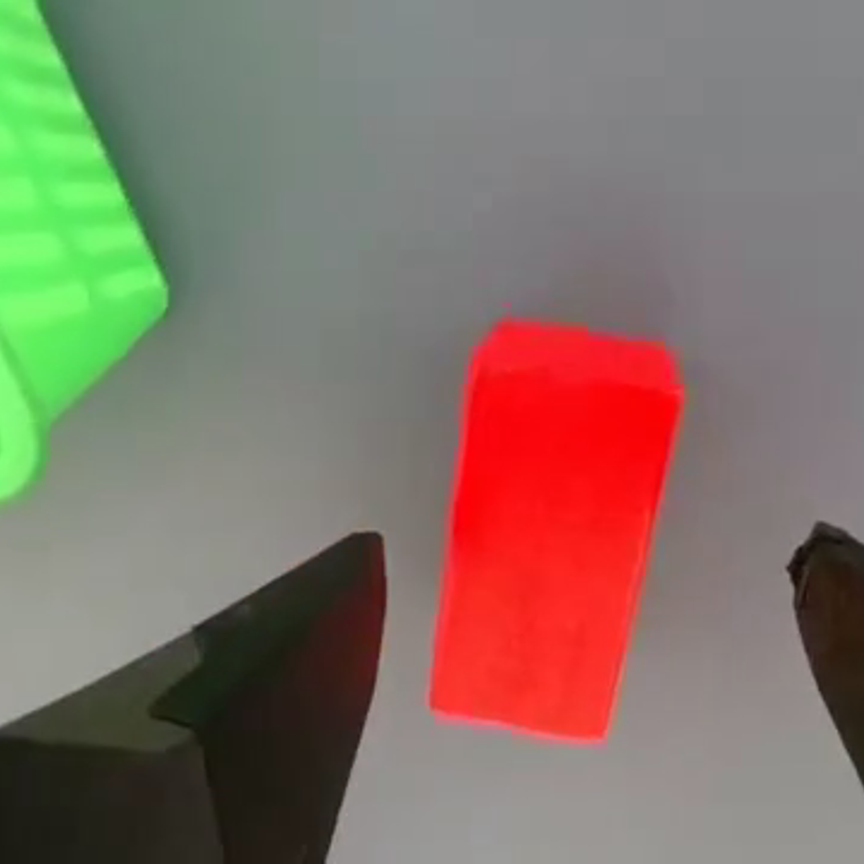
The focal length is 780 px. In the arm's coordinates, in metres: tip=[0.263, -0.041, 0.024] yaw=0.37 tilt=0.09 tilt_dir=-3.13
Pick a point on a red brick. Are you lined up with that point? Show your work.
Red brick: pixel (555, 529)
Going straight down, the gripper lands at: (589, 542)
Gap right in the image ≈ -0.005 m
Gap up in the image ≈ 0.002 m
Image right, in the arm's axes = (cos(yaw), sin(yaw)) = (cos(0.37), sin(0.37)) = (0.932, 0.362)
Image up, in the arm's axes = (-sin(yaw), cos(yaw)) = (-0.362, 0.932)
Move = gap right × image right + gap up × image up = -0.005 × (0.932, 0.362) + 0.002 × (-0.362, 0.932) = (-0.005, 0.000) m
New position = tip + move = (0.263, -0.041) + (-0.005, 0.000) = (0.258, -0.041) m
Length of the move = √((-0.005)² + 0.000²) = 0.005 m
Lined up (within 0.02 m)? 0.005 < 0.02, so yes
